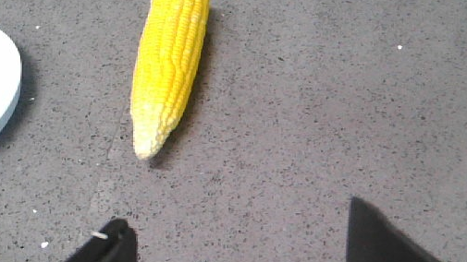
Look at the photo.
1. distance from fingertips to the corn seen at (171, 41)? [cm]
26.1
